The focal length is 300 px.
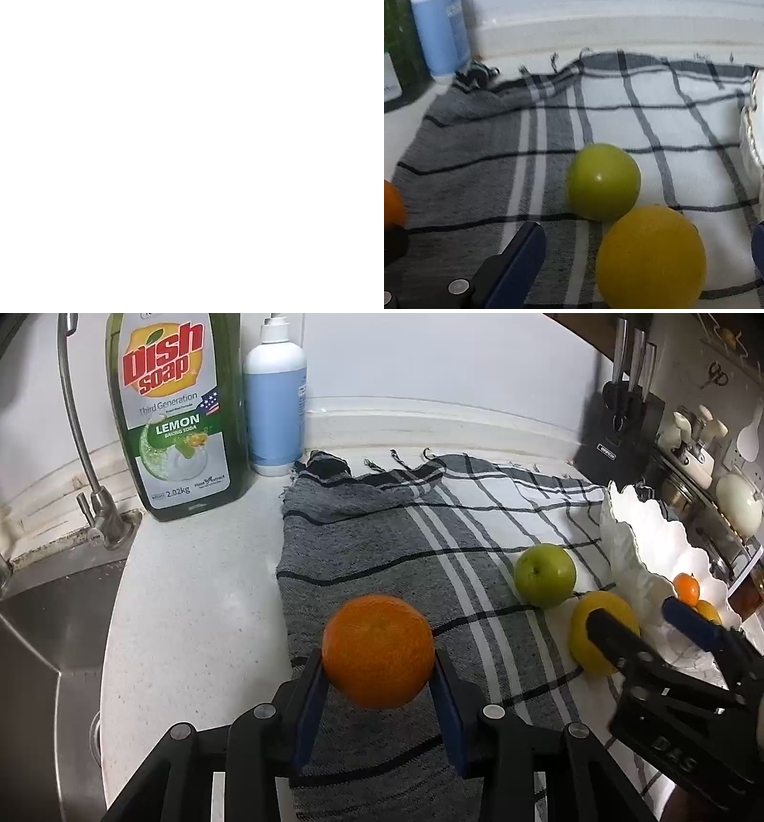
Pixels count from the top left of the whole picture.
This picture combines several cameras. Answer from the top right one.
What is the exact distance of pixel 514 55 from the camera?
0.378 m

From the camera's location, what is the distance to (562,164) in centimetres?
23.4

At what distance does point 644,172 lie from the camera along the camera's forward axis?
0.220m

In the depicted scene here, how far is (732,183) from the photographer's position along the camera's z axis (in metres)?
0.202

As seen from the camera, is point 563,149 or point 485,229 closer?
point 485,229

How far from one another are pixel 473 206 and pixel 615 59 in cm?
21.9

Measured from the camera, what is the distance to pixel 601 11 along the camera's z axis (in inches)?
14.05

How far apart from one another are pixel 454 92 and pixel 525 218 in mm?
183

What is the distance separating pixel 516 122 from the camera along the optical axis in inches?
10.88

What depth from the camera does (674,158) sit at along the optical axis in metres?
0.226

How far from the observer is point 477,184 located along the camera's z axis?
0.742ft

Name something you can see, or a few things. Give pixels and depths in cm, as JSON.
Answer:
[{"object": "yellow citrus fruit", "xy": [651, 272], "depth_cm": 12.0}, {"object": "green apple", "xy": [603, 181], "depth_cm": 16.9}]

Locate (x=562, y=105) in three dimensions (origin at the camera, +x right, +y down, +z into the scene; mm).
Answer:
(-12, -47, 291)

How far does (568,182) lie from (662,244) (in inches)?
2.94

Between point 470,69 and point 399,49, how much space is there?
92 mm

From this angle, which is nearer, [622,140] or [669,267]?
[669,267]

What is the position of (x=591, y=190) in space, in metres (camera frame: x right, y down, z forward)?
(0.010, 0.020, 0.171)
